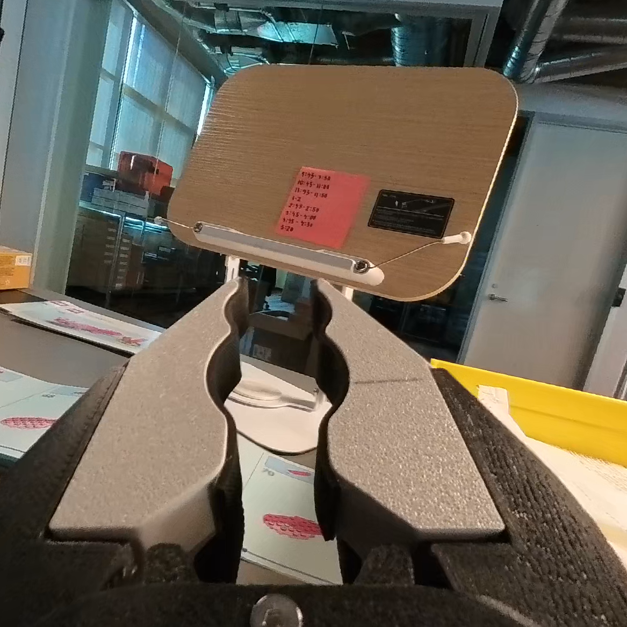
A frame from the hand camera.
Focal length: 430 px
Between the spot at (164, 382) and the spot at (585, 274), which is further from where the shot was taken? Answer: The spot at (585, 274)
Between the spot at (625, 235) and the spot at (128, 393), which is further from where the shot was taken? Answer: The spot at (625, 235)
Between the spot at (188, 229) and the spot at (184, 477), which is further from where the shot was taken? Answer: The spot at (188, 229)
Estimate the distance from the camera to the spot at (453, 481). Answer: 2.8 in
